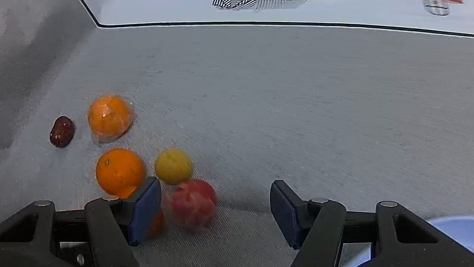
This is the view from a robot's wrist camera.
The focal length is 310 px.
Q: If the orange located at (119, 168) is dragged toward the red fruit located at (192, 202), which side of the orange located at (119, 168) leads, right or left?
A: right
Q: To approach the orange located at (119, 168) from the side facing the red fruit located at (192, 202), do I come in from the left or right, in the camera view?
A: right
